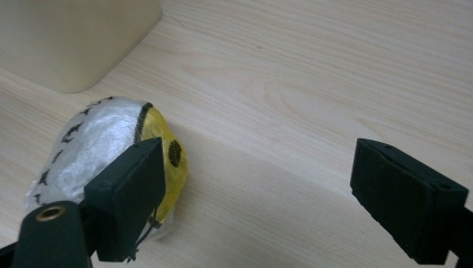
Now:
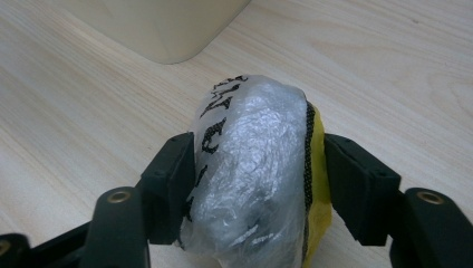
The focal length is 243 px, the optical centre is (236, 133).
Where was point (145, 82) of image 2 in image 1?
[51, 108]
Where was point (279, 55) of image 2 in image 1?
[159, 79]
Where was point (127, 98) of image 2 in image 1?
[35, 122]
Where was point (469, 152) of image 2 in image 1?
[285, 131]
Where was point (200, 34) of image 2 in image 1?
[92, 68]
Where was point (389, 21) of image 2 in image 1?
[241, 48]
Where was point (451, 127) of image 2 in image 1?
[276, 117]
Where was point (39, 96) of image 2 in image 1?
out of view
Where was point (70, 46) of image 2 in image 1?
out of view
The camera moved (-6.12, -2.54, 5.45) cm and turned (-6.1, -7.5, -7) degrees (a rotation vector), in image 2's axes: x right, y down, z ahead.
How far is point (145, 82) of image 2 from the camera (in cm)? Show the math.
In image 1: (51, 108)
Lens distortion: small
With the camera's turn undone = (51, 108) rotated by (6.1, 7.5, 7) degrees = (99, 65)
Disparity in x = 99 − 145 = -46 px
Pixels from centre = 99 − 236 = -137 px
Depth = (focal length × move right − pixels from centre × move ahead) / disparity = (243 × (-6.12) − (-137) × 5.45) / (-46) = (-1487.16 − (-746.65)) / (-46) = -740.51 / (-46) = 16.1 cm
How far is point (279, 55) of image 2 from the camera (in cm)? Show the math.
In image 1: (159, 79)
Lens distortion: small
With the camera's turn undone = (159, 79) rotated by (6.1, 7.5, 7) degrees = (200, 46)
Disparity in x = 200 − 279 = -79 px
Pixels from centre = 200 − 236 = -36 px
Depth = (focal length × move right − pixels from centre × move ahead) / disparity = (243 × (-6.12) − (-36) × 5.45) / (-79) = (-1487.16 − (-196.2)) / (-79) = -1290.96 / (-79) = 16.3 cm
